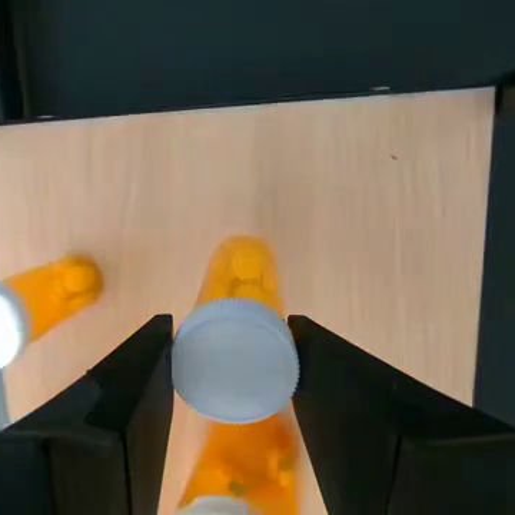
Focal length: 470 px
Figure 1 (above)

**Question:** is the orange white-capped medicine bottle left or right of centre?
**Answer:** left

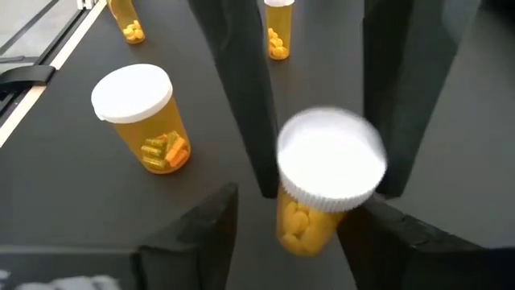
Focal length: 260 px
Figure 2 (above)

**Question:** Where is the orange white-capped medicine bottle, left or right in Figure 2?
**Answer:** left

